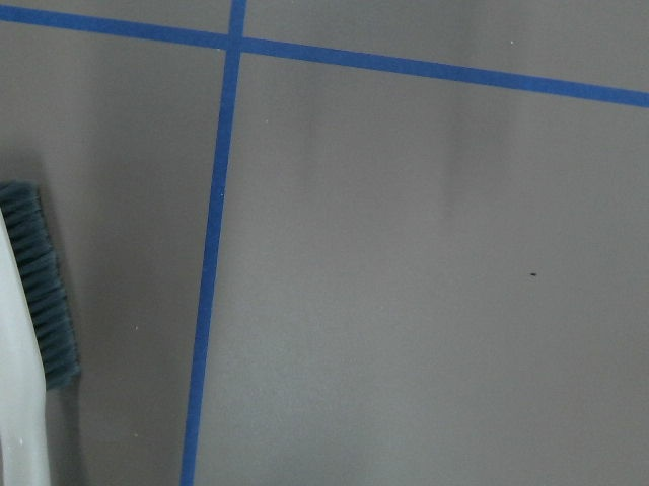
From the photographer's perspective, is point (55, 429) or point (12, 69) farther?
point (55, 429)

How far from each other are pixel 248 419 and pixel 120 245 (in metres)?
0.158

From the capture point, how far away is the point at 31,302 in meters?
0.309

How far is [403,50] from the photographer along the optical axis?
0.322 meters

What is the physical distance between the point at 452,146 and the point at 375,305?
4.95 inches

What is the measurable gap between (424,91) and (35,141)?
0.272 m

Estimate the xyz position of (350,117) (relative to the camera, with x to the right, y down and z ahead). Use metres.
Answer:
(0.017, -0.086, 0.326)

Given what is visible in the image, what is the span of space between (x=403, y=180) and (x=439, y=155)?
0.102ft

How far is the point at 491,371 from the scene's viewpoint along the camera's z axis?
0.347 m

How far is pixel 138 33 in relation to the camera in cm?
31.9

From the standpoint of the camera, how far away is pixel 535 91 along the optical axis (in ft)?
1.069

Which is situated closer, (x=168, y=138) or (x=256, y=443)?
(x=168, y=138)

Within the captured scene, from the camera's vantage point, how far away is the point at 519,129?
328 millimetres

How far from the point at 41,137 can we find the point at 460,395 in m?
0.353

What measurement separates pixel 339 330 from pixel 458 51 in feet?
0.701

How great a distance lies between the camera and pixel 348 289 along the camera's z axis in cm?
33.9

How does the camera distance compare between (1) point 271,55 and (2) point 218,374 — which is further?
(2) point 218,374

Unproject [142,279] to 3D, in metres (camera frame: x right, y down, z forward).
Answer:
(-0.132, 0.028, 0.337)

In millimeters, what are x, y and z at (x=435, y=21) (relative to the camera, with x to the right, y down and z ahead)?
(75, -150, 320)

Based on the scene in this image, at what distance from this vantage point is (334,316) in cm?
34.2

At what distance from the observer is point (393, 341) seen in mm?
344
